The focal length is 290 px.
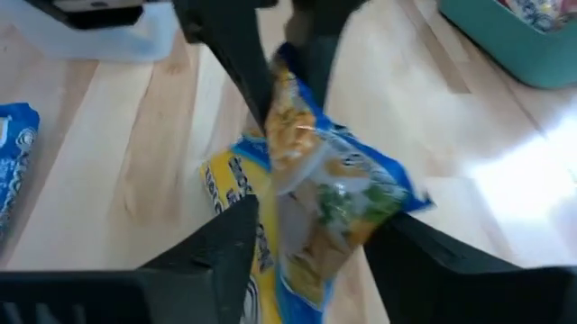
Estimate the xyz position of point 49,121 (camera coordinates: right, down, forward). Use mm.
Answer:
(-174, -29, 214)

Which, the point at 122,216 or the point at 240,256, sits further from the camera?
the point at 122,216

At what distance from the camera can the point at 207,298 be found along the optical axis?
0.057 m

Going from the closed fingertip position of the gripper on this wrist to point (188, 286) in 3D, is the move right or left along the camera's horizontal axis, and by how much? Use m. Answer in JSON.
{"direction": "left", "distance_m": 0.027}

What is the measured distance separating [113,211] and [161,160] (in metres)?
0.045

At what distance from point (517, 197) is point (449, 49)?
0.186m

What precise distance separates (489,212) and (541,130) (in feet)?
0.403

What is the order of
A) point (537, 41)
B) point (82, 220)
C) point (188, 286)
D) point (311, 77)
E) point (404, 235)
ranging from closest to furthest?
point (188, 286) → point (404, 235) → point (311, 77) → point (82, 220) → point (537, 41)

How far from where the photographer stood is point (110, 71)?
0.823 ft

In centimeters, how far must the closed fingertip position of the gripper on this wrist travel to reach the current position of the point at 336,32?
7.6

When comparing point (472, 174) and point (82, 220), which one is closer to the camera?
point (82, 220)

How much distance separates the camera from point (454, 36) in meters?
0.347

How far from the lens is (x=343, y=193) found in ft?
0.268

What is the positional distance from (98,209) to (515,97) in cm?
37.4

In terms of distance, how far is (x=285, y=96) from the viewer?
0.120 metres

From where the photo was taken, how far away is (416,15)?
0.366 meters

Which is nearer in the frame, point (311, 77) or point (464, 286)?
point (464, 286)

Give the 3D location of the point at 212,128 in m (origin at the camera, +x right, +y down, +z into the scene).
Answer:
(-0.057, -0.025, 0.227)

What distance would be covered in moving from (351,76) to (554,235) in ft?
0.655

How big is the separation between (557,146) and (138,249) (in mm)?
344

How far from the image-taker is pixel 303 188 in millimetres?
92

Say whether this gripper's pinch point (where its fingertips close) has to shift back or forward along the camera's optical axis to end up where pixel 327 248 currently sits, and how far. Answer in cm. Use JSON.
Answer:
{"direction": "back", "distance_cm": 2.2}

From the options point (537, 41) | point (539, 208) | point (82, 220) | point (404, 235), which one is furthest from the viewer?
point (537, 41)

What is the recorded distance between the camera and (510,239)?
201mm

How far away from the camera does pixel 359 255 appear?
183mm

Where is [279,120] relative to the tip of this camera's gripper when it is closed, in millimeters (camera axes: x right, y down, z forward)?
(-14, -34, 3)

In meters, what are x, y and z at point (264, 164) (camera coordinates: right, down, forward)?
(-0.013, 0.002, 0.169)
